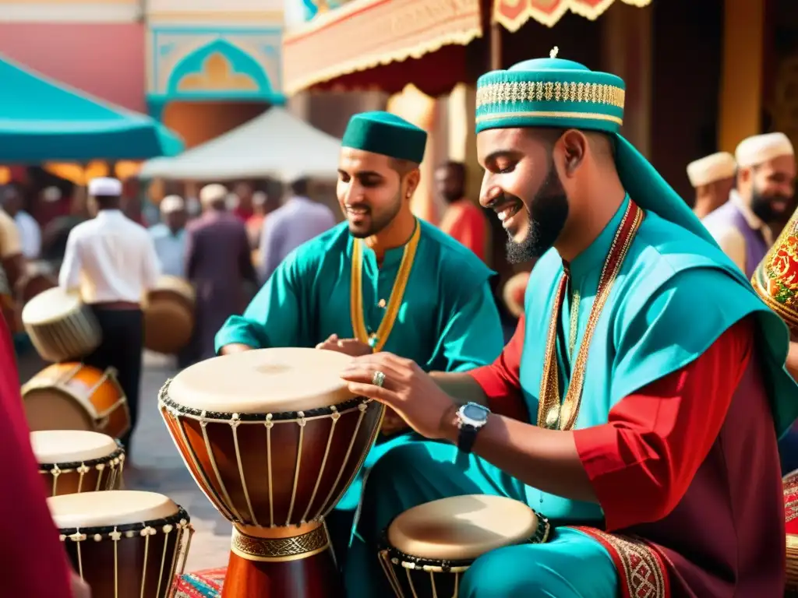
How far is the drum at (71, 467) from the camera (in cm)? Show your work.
Endpoints: (35, 457), (125, 457)
Physical size ~ 28.2 cm
Size in the image = 125 - 35 = 90 px
Focal length ~ 1050 px
Distance = focal length * physical size / size in the image = 1050 * 28.2 / 90 = 329.0 cm
